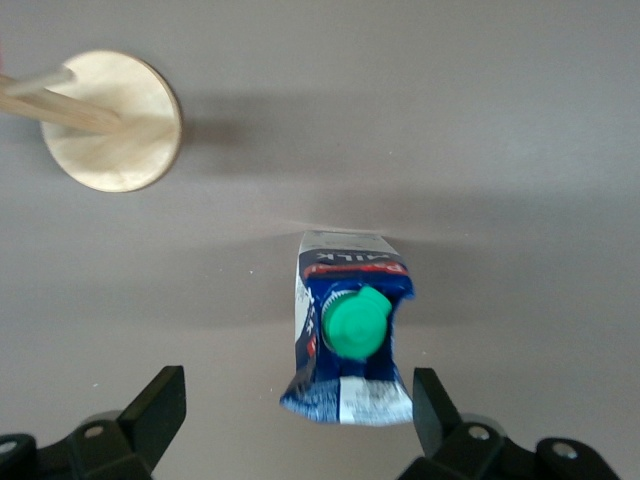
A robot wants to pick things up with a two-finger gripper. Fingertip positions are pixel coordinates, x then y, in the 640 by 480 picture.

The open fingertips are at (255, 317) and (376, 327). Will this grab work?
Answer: No

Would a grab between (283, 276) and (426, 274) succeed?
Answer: Yes

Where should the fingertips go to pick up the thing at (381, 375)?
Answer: [[288, 322], [410, 333]]

